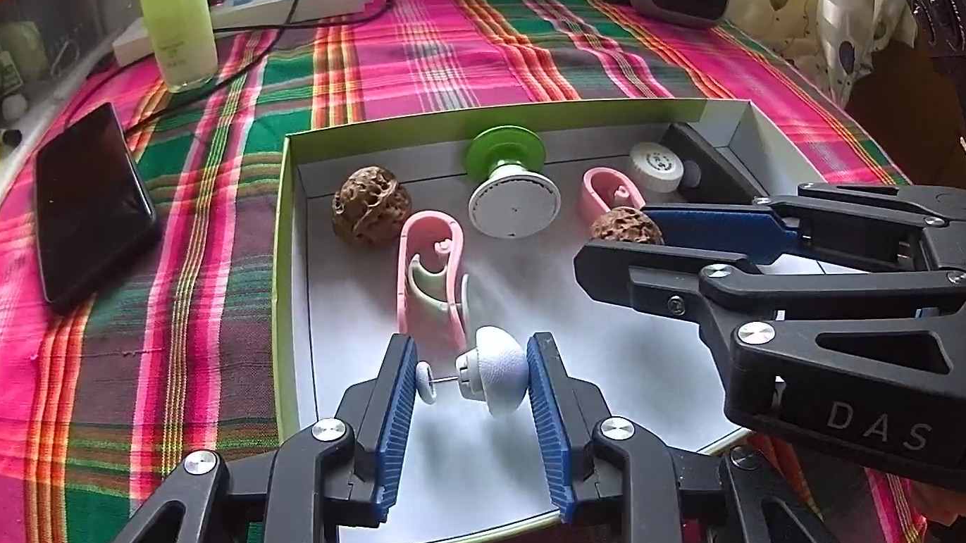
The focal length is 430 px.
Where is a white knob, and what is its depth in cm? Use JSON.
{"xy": [496, 371], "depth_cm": 10.6}
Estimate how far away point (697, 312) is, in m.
0.093
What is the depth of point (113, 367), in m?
0.121
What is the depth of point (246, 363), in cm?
13.1
